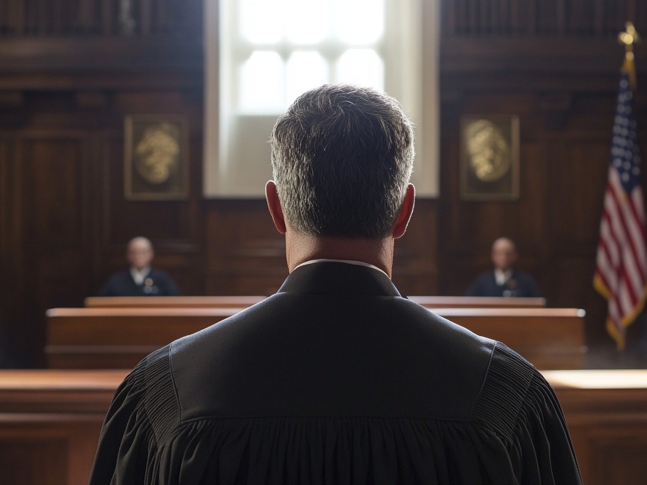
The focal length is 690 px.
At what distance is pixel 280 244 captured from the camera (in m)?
7.32

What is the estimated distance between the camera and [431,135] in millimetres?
7194

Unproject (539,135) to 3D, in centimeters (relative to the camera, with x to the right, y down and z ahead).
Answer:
(241, -120, 762)

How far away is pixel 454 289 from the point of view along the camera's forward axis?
7.52 metres

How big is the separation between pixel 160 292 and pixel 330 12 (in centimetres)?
345

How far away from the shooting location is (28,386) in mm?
2049

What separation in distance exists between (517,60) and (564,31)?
63 cm

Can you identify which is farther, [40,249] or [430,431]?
[40,249]

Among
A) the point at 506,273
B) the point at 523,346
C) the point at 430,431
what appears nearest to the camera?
the point at 430,431

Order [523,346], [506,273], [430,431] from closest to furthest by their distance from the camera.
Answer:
[430,431] < [523,346] < [506,273]

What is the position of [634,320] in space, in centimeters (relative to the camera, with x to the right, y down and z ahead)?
(346, 87, 758)

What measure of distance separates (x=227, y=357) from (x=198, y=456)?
136mm

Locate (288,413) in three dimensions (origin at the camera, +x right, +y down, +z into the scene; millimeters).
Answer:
(-46, 228, 915)

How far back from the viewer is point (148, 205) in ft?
25.0

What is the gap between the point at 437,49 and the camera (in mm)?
7196

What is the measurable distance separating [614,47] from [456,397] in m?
7.47

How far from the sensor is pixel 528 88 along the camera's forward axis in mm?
7468

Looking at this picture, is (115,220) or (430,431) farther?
(115,220)

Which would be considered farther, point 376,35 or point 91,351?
point 376,35

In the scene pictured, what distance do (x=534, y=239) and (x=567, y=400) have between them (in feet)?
19.2

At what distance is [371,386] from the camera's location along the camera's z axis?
0.91 m

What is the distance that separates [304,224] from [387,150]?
16cm

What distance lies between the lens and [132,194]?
25.0 feet
